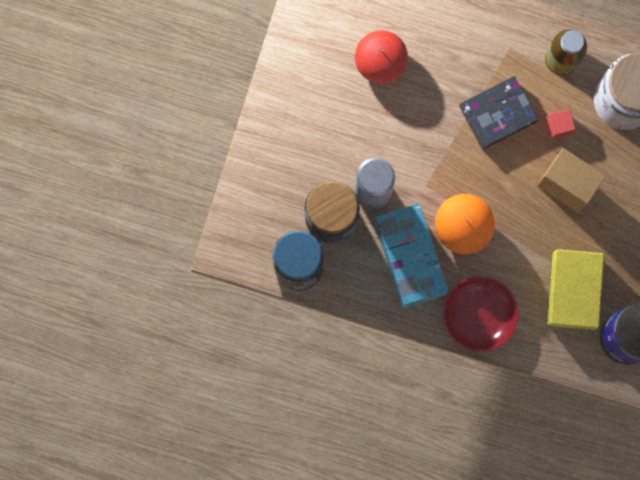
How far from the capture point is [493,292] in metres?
2.664

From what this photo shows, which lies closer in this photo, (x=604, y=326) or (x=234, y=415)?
(x=604, y=326)

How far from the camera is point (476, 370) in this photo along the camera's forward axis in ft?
11.477

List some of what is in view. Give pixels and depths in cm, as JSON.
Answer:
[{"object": "jar", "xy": [331, 212], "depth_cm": 258.3}, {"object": "bowl", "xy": [480, 314], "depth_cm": 266.4}]

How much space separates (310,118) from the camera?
270.3 centimetres

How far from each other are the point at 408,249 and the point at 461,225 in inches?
3.18

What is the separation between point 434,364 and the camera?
3.500m

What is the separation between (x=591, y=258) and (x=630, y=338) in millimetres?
207

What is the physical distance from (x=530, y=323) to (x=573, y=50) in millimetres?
391

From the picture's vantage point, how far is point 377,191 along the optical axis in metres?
2.555

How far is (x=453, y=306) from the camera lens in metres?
2.661

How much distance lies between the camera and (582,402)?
3.491 metres

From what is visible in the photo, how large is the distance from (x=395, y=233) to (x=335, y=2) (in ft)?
1.188

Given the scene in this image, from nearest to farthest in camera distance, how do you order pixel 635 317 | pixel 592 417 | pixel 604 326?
1. pixel 635 317
2. pixel 604 326
3. pixel 592 417

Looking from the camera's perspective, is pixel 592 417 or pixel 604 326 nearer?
pixel 604 326

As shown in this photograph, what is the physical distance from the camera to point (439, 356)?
3501 mm

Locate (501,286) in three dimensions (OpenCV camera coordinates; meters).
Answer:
(0.256, 0.066, 2.652)

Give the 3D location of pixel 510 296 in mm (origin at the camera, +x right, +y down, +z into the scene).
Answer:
(269, 80, 2650)
